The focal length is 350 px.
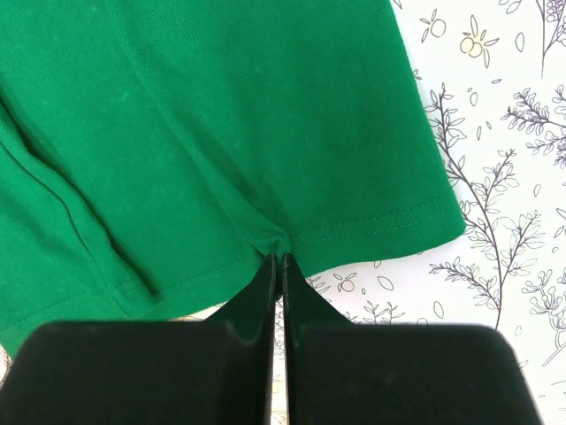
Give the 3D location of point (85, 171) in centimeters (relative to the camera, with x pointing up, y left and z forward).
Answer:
(2.1, 9.2, 16.1)

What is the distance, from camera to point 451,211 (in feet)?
0.496

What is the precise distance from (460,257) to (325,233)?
66 millimetres

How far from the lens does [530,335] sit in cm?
17.7

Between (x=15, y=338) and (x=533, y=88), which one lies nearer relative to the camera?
(x=533, y=88)

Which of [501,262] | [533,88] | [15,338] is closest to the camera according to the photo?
[533,88]

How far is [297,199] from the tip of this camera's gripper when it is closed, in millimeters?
29

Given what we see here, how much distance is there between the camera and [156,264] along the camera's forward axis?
0.581 feet

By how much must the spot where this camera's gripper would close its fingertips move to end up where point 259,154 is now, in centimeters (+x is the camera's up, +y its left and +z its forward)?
(4.6, 0.9, 0.3)

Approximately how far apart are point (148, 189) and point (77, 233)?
0.136ft

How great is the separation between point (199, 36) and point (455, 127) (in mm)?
110

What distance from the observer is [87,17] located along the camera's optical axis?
0.137 m

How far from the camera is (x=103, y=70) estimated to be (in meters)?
0.145

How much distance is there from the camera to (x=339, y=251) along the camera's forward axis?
165 millimetres

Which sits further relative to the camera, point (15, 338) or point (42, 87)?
point (15, 338)

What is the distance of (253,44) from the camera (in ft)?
0.444

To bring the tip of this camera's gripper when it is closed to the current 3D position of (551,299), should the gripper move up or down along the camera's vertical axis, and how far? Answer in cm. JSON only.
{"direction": "down", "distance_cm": 2.2}

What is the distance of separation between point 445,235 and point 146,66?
5.80 inches

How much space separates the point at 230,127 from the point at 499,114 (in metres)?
0.110

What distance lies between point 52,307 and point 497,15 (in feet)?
0.817

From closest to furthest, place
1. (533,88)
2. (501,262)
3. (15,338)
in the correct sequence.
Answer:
(533,88) < (501,262) < (15,338)

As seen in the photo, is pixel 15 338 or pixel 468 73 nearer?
pixel 468 73

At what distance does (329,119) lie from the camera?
14.5 cm

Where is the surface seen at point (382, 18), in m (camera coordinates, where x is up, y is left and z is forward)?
(0.073, -0.037, 0.127)

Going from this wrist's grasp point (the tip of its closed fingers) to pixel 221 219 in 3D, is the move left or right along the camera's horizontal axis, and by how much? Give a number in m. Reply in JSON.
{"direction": "left", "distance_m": 0.028}

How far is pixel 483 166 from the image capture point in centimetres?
14.7

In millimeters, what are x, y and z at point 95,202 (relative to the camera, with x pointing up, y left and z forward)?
(7, 90, 166)
